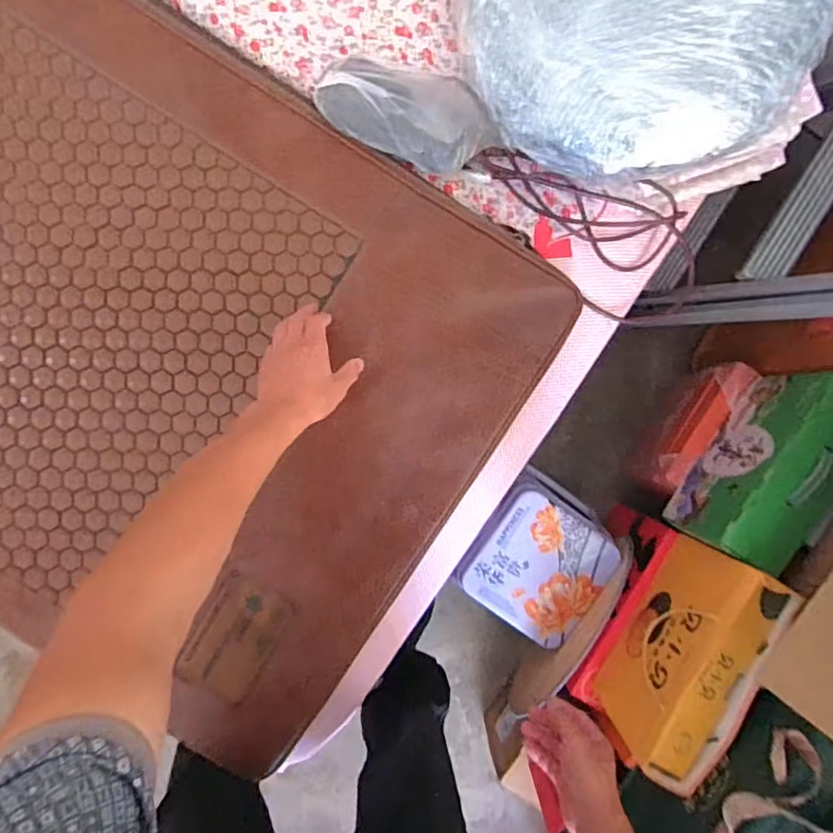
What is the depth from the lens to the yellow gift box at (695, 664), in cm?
92.7
